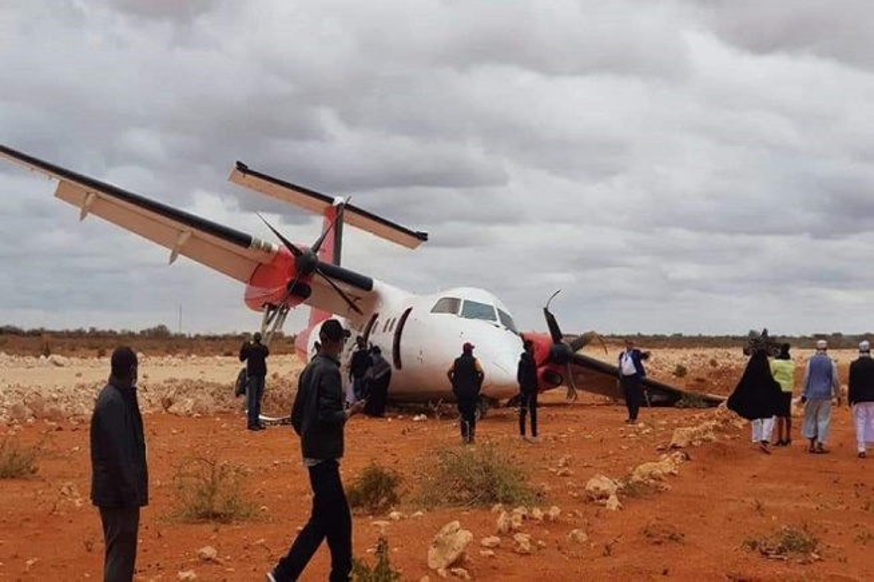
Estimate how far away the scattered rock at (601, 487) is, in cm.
1094.5
